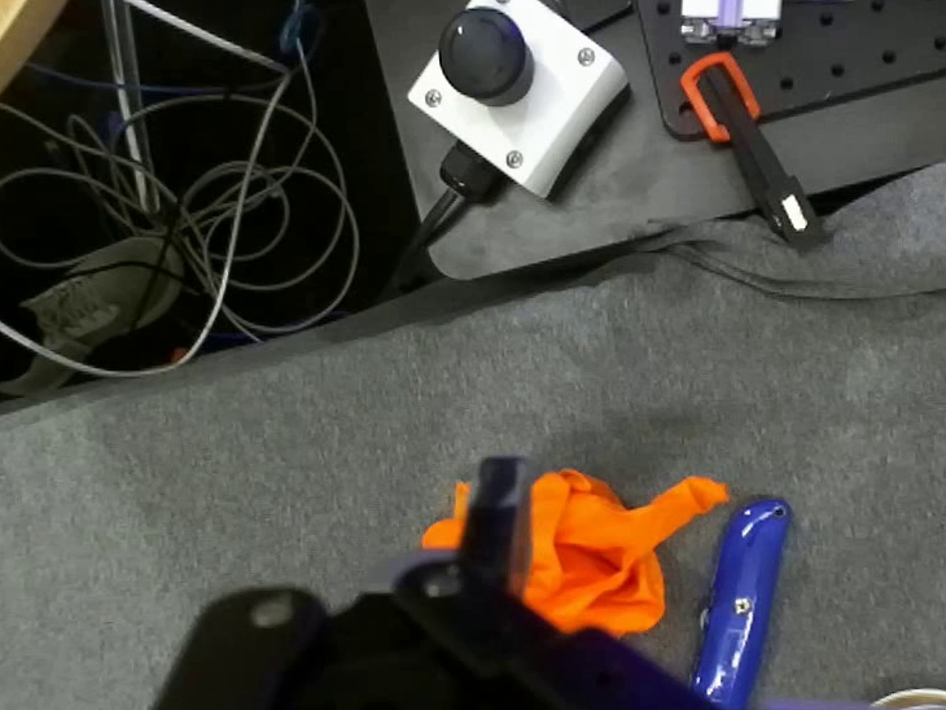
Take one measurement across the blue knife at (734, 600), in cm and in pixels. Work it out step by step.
True span ≈ 3.4 cm
Opposite edges: (710, 595), (772, 608)
Apparent span = √((772 − 710)² + (608 − 595)²) = 63 px
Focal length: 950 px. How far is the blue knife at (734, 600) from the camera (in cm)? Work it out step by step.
Depth = focal length × true span ÷ apparent span = 950 × 3.4 ÷ 63 = 51.3 cm
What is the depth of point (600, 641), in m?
0.10
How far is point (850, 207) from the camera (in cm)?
47.7
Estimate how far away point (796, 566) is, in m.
0.52
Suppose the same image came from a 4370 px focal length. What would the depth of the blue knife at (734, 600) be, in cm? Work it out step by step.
Depth = focal length × true span ÷ apparent span = 4370 × 3.4 ÷ 63 = 235.8 cm
